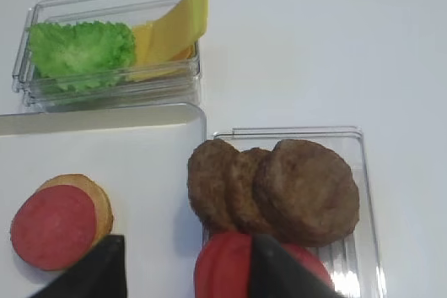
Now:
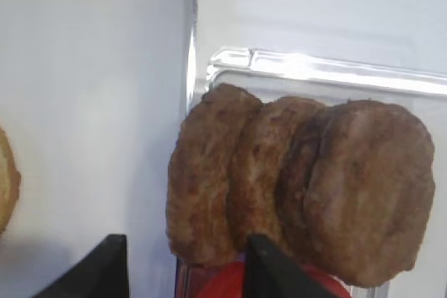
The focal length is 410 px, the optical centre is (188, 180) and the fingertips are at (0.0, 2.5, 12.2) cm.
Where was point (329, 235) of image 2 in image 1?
[278, 193]
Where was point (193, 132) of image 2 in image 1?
[200, 155]
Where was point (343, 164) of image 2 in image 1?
[279, 159]
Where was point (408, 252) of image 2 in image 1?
[345, 221]
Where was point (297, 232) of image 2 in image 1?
[266, 205]
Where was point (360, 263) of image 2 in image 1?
[303, 212]
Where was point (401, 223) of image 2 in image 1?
[334, 203]
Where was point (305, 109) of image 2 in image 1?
[265, 151]
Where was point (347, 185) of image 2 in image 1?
[285, 170]
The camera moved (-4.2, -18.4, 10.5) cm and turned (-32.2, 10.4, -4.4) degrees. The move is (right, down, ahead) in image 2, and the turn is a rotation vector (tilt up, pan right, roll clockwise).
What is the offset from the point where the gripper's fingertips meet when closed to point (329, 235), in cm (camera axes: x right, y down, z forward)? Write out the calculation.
Same point in image 1: (278, 193)
Lens distortion: small
Corrected for the turn = (278, 193) rotated by (32.2, -10.4, 4.4) degrees = (216, -53)
Disparity in y = -53 - 235 = -288 px
Pixels from centre = -53 - 180 = -233 px
Depth = (focal length · move down - pixels from centre · move ahead) / disparity = (410 · (-18.4) - (-233) · 10.5) / (-288) = (-7544 - (-2446.5)) / (-288) = -5097.5 / (-288) = 17.7 cm
Right of the camera = (x - centre x) · depth / focal length = (329 - 188) · 17.7 / 410 = 6.1 cm
Down from the camera = (y - centre y) · depth / focal length = (235 - 180) · 17.7 / 410 = 2.4 cm
Offset = (right, down, depth) - fingertips = (6.1, 2.4, 17.7) - (0.0, 2.5, 12.2) = (6.1, -0.1, 5.5) cm
Is that point where the fingertips would close? no
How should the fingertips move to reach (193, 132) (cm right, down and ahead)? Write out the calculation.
Same point in image 1: (200, 155)
Lens distortion: small
Corrected for the turn = (200, 155) rotated by (32.2, -10.4, 4.4) degrees = (130, -119)
Disparity in y = -119 - 132 = -251 px
Pixels from centre = -119 - 180 = -299 px
Depth = (focal length · move down - pixels from centre · move ahead) / disparity = (410 · (-18.4) - (-299) · 10.5) / (-251) = (-7544 - (-3139.5)) / (-251) = -4404.5 / (-251) = 17.5 cm
Right of the camera = (x - centre x) · depth / focal length = (193 - 188) · 17.5 / 410 = 0.2 cm
Down from the camera = (y - centre y) · depth / focal length = (132 - 180) · 17.5 / 410 = -2.0 cm
Offset = (right, down, depth) - fingertips = (0.2, -2.0, 17.5) - (0.0, 2.5, 12.2) = (0.2, -4.5, 5.3) cm
Is that point where the fingertips would close? no
